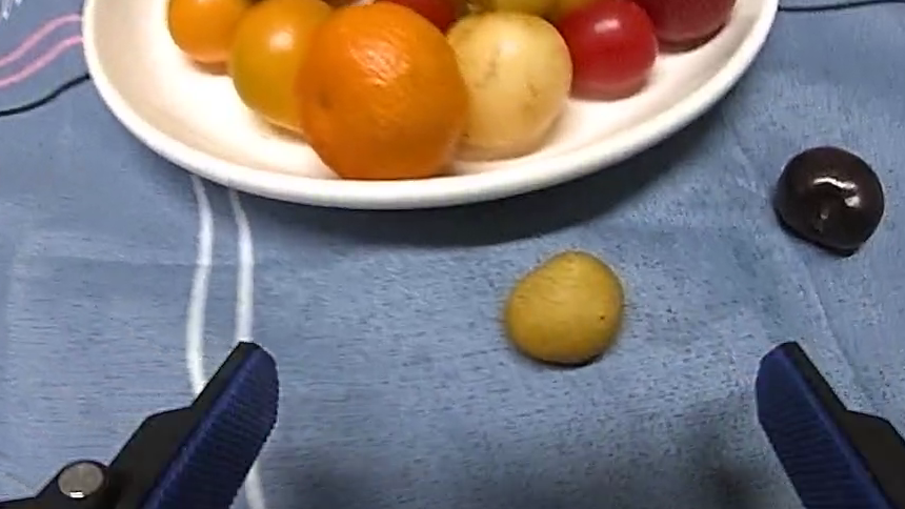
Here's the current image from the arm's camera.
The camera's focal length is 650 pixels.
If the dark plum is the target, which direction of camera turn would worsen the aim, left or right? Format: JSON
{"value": "left"}
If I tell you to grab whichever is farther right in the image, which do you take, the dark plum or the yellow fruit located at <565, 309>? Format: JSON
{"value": "the dark plum"}
